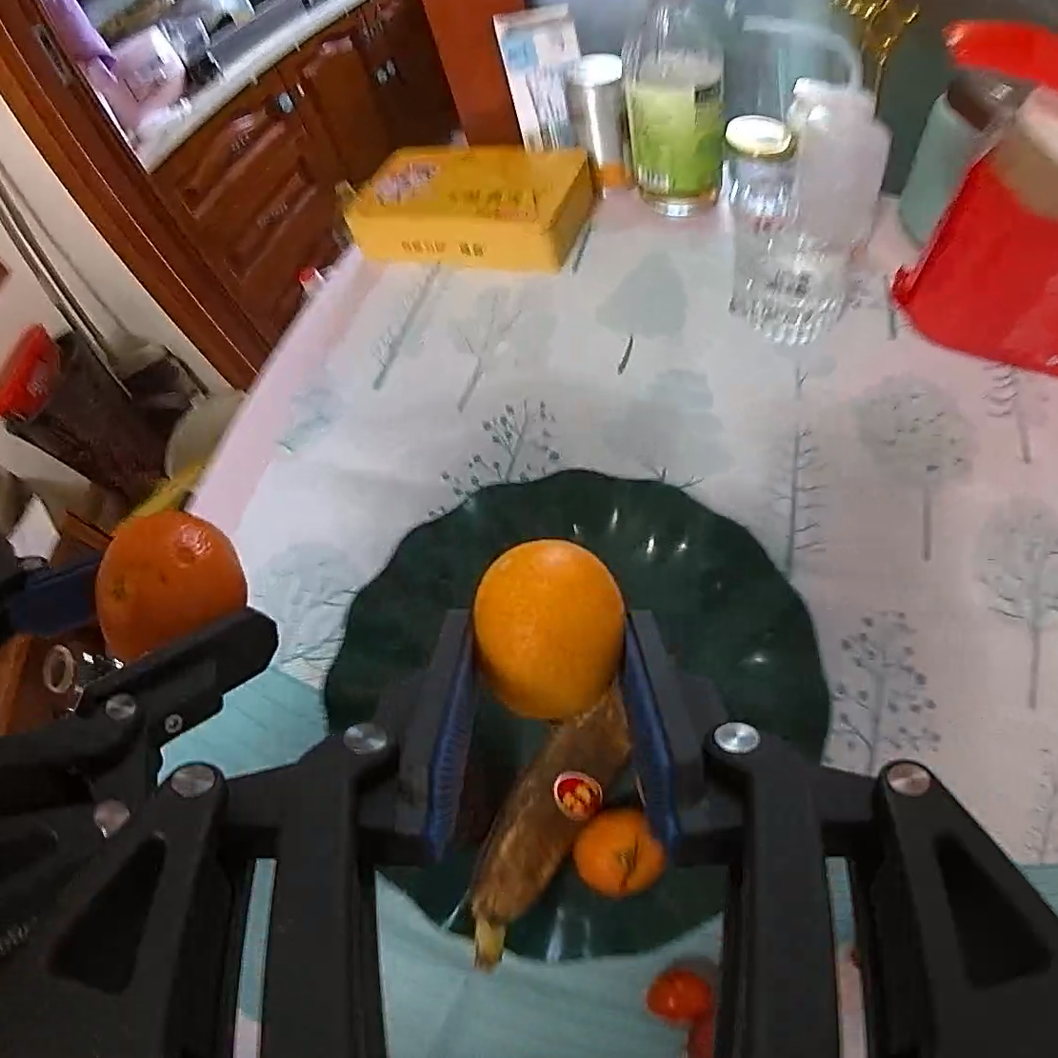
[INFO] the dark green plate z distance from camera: 0.26 m
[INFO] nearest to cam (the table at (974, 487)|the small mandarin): The small mandarin
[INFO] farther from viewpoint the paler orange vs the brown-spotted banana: The brown-spotted banana
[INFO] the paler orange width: 0.03 m
